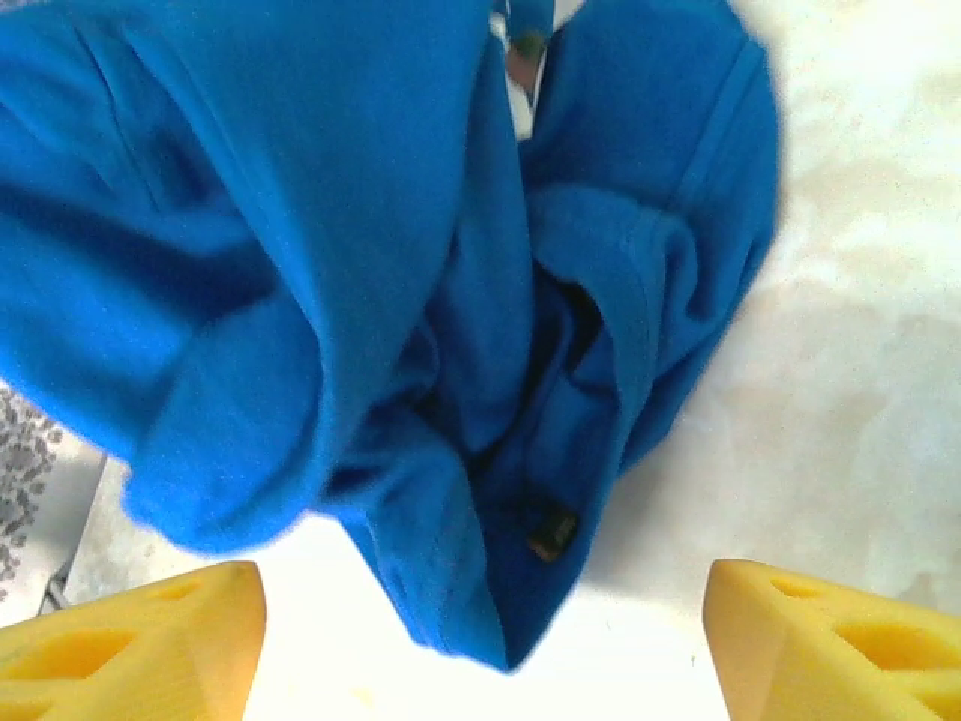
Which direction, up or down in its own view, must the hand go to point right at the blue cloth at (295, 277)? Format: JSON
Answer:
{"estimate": "up"}
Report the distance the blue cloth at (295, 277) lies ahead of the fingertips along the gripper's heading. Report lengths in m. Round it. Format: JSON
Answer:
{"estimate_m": 0.06}
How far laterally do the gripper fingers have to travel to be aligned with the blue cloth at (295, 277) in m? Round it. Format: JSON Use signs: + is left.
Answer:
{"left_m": 0.04}
